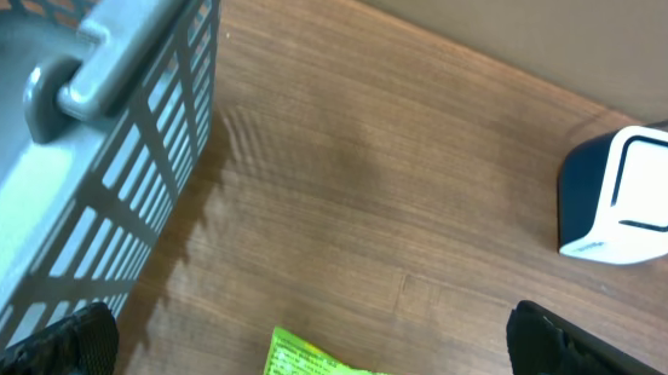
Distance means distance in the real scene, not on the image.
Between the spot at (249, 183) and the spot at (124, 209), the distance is 197 mm.
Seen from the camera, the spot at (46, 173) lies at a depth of 112 mm.
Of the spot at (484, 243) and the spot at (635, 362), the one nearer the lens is the spot at (635, 362).
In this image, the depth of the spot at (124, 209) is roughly 183 mm.
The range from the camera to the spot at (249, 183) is 378 mm.
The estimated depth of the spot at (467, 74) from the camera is 468 mm.
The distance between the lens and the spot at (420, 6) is 450 mm.
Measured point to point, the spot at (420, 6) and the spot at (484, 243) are 273 mm apart.
